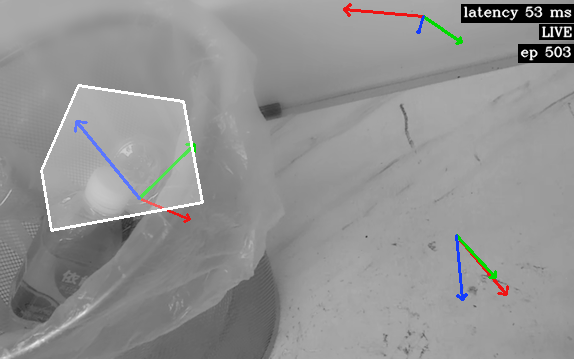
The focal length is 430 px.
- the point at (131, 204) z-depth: 0.323 m
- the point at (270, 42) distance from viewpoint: 0.578 m
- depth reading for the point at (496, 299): 0.428 m
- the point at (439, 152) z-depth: 0.537 m
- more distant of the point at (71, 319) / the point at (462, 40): The point at (462, 40)
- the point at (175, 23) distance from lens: 0.289 m
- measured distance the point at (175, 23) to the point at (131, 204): 0.130 m
